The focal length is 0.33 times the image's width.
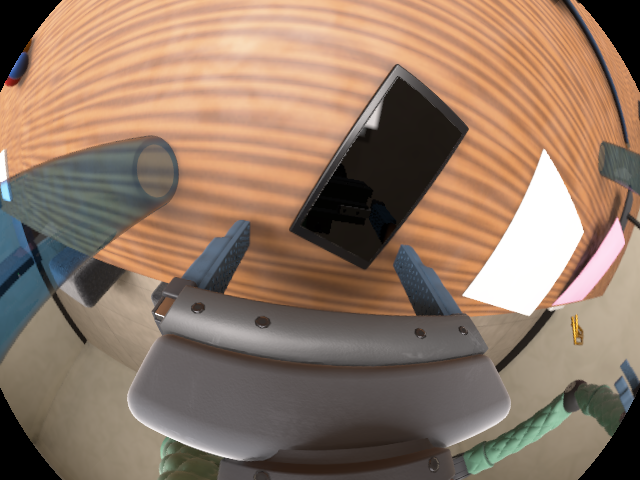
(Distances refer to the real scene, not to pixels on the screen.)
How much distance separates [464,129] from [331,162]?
4.28 inches

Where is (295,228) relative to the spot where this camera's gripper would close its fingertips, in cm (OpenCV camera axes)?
(-2.3, -1.2, 0.8)

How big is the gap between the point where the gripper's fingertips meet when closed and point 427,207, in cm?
9.1

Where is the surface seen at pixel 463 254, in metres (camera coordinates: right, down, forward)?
(0.146, 0.015, 0.182)

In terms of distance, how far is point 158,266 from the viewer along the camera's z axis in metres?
0.19

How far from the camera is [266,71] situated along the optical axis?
11.2cm

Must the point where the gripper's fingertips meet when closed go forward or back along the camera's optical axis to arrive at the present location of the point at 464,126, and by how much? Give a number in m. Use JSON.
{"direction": "back", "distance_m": 0.033}

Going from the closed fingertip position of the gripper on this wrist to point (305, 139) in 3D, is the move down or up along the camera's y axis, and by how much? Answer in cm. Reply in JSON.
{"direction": "up", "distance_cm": 7.4}

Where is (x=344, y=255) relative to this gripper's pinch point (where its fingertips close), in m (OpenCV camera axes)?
(0.016, 0.009, 0.019)

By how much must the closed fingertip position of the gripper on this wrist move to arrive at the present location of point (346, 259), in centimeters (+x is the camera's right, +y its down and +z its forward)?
(1.7, 1.3, 2.1)

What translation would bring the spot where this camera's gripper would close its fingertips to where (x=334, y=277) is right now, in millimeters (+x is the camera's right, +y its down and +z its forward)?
(9, 31, 40)

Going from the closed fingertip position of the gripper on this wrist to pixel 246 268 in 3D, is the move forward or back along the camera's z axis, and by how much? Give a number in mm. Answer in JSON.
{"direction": "forward", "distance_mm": 35}

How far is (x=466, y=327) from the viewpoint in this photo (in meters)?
0.06

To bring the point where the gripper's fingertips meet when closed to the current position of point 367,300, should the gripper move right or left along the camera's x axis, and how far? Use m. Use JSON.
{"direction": "right", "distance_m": 0.044}

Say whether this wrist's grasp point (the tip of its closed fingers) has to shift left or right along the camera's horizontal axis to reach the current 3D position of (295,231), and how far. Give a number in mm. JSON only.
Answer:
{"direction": "left", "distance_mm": 23}

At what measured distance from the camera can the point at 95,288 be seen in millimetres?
747

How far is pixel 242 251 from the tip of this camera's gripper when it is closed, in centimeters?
5.9

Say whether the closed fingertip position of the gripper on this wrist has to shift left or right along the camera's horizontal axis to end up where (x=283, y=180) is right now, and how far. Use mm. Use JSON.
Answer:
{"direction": "left", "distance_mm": 31}

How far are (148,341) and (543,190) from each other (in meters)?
2.86

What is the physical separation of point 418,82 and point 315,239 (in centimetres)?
14.2
